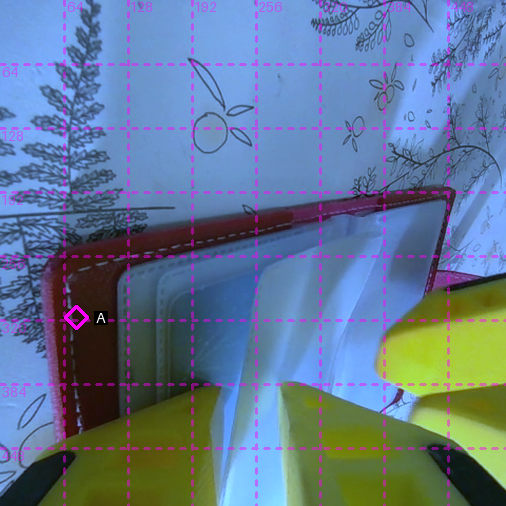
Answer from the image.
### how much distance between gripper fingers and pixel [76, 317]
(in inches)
about 1.8 inches

